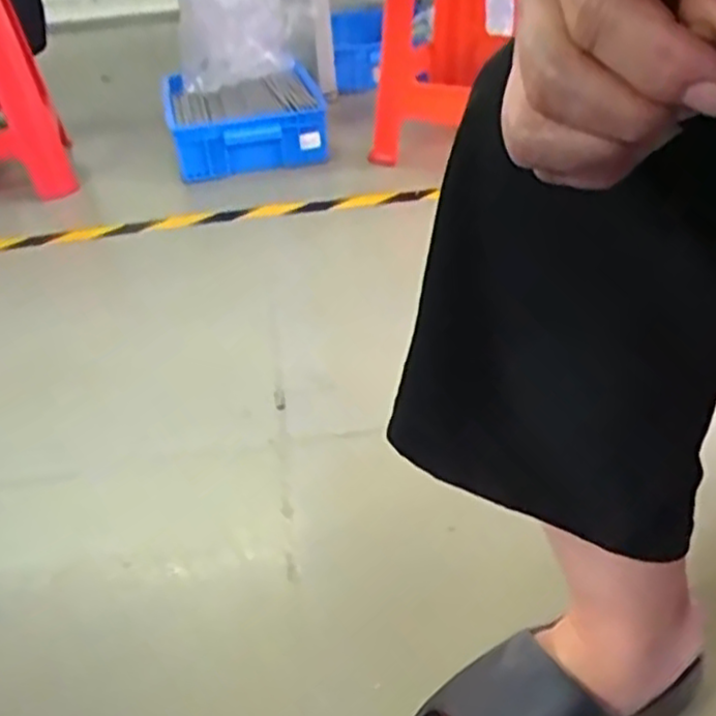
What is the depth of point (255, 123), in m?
1.314
